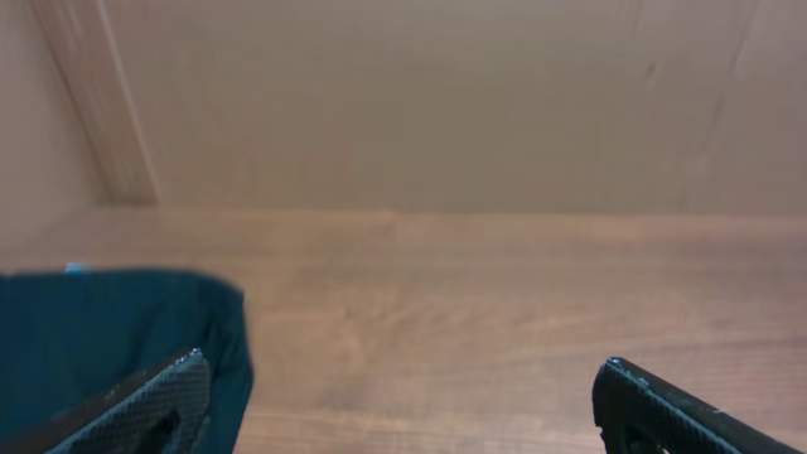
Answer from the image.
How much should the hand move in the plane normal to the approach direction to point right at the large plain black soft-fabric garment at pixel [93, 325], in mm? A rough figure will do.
It's 259 millimeters to the left and 150 millimeters down.
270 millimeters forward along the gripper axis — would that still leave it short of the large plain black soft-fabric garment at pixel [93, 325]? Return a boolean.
False
